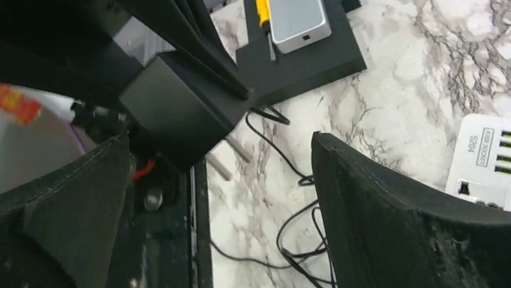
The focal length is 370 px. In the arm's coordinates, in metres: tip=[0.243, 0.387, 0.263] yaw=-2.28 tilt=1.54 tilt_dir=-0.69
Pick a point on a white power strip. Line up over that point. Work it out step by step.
White power strip: at (486, 176)
Spot straight below the gripper: (222, 142)
Error right in the picture: about 0.112 m
Error up in the picture: about 0.047 m (as if seen from straight overhead; perspective puts the point's pixel below the landing spot)
Picture right, in the arm's axes = (cos(yaw), sin(yaw)) = (cos(-2.28), sin(-2.28)) = (-0.651, -0.759)
Picture up, in the arm's axes = (-sin(yaw), cos(yaw)) = (0.759, -0.651)
Move = error right * picture right + error up * picture up = 0.112 * (-0.651, -0.759) + 0.047 * (0.759, -0.651) = (-0.037, -0.116) m
New position = tip + move = (0.243, 0.387) + (-0.037, -0.116) = (0.206, 0.271) m
Length of the move = sqrt((-0.037)^2 + (-0.116)^2) = 0.122 m
Lined up before the move (within 0.02 m)? 0.122 >= 0.02, so no
